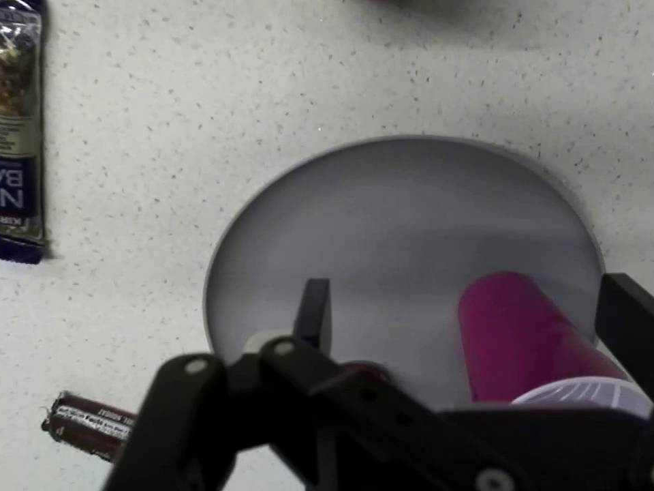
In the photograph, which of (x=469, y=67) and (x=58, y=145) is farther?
(x=58, y=145)

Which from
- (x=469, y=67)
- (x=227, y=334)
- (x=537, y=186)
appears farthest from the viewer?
(x=227, y=334)

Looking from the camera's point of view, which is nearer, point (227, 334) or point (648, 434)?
point (648, 434)

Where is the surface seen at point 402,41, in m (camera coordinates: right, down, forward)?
(0.040, -0.108, 0.263)

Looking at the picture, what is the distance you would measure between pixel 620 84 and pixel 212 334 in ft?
0.982

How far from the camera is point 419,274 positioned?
1.068 ft

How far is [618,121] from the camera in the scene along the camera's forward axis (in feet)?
0.888

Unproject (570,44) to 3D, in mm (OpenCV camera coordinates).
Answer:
(129, -107, 256)

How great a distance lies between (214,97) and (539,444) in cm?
25.2

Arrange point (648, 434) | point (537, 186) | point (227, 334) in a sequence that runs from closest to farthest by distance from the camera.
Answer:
point (648, 434) < point (537, 186) < point (227, 334)

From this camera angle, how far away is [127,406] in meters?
0.400

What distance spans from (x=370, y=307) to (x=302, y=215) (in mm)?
82

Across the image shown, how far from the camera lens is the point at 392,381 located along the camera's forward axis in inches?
14.53

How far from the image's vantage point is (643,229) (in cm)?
29.9

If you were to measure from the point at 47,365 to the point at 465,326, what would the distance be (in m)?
0.304

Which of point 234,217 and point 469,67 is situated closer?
point 469,67

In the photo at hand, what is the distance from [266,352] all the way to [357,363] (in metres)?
0.255

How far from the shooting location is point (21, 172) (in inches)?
11.85

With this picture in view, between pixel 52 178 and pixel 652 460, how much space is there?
33.2cm

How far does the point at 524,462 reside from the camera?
81mm

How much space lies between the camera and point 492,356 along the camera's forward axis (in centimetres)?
24.8

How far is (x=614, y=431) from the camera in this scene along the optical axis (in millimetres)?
86

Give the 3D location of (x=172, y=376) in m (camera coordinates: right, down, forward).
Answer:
(-0.032, 0.027, 0.108)
